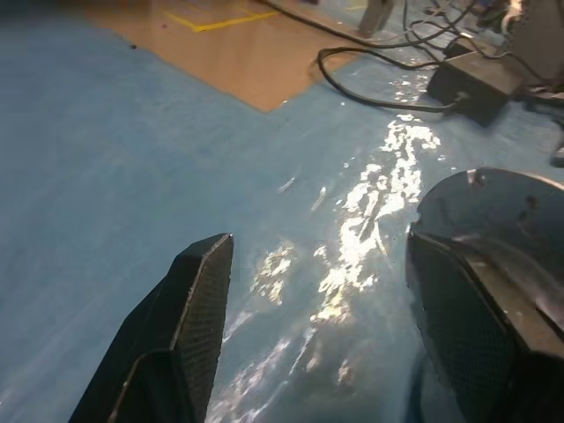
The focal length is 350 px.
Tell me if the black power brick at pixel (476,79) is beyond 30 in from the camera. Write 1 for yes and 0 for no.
0

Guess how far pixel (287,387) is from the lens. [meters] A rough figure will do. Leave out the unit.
0.14

